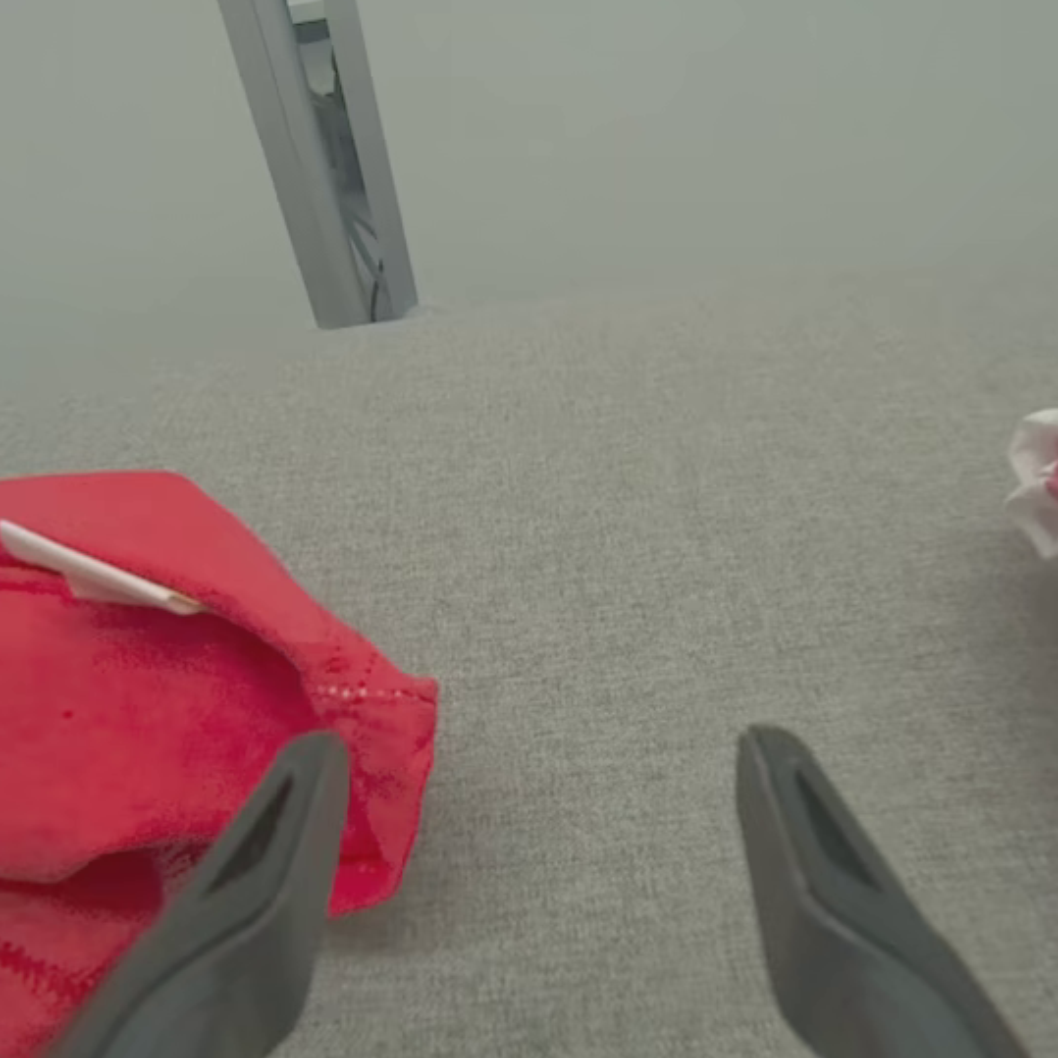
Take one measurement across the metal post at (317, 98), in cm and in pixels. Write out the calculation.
Real span ~ 7.3 cm
Endpoints: (252, 113), (371, 86)
Apparent span = sqrt((371 - 252)**2 + (113 - 86)**2) = 122 px
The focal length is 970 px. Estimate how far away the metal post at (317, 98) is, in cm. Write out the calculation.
Distance from the camera = focal length * real span / apparent span = 970 * 7.3 / 122 = 58.0 cm
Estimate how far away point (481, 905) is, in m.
0.17
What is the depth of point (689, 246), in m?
0.64
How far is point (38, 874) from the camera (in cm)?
14.3
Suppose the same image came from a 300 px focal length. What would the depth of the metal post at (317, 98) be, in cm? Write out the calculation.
Distance from the camera = focal length * real span / apparent span = 300 * 7.3 / 122 = 18.0 cm
